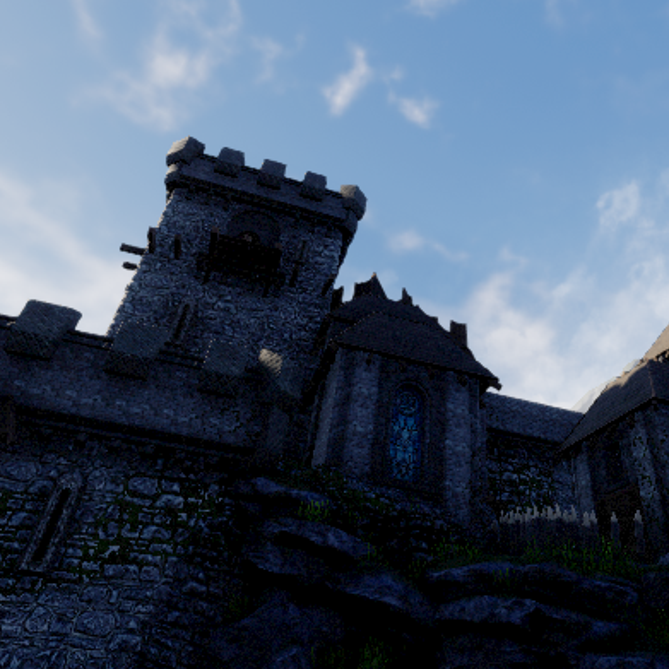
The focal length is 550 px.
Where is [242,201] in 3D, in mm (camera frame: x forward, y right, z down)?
(31603, -5194, -7808)

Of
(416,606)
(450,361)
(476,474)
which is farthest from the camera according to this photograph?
(450,361)

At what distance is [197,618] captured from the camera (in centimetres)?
1711

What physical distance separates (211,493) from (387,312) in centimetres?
1282

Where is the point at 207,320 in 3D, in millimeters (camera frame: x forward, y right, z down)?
(27829, -6032, -839)

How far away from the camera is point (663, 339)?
1156 inches

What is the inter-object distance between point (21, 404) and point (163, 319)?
9.53 metres

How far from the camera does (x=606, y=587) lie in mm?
14067

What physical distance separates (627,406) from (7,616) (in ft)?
70.8

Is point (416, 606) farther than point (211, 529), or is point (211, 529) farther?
point (211, 529)

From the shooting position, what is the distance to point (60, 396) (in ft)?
61.8

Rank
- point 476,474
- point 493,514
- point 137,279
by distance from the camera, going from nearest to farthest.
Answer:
point 476,474, point 493,514, point 137,279

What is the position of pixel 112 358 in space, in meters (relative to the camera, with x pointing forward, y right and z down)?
(19.28, -7.19, 0.64)

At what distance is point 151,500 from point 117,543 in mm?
1371

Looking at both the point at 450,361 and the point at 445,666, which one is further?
the point at 450,361

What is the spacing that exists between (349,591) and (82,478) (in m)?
8.66

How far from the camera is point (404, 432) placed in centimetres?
2146

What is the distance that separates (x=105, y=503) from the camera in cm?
1806

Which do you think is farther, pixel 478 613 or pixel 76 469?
pixel 76 469

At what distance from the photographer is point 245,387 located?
2025 centimetres

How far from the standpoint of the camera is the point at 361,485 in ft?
63.9

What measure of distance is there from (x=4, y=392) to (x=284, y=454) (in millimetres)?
11204

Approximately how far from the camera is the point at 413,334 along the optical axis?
79.4 ft
